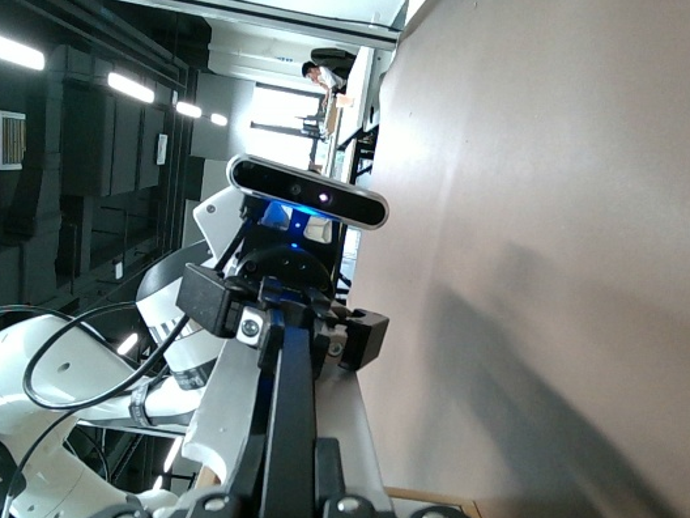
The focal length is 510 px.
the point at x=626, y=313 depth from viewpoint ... 24.9 centimetres.
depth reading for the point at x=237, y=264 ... 31.1 centimetres.
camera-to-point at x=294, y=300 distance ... 26.8 centimetres.
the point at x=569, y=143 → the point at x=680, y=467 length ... 20.8 centimetres.
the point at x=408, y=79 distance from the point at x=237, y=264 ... 82.4 centimetres.
